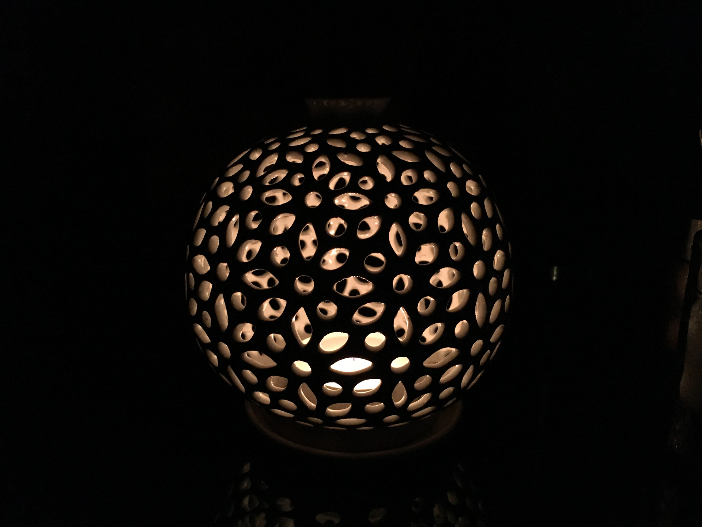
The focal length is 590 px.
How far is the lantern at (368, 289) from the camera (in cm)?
28.7
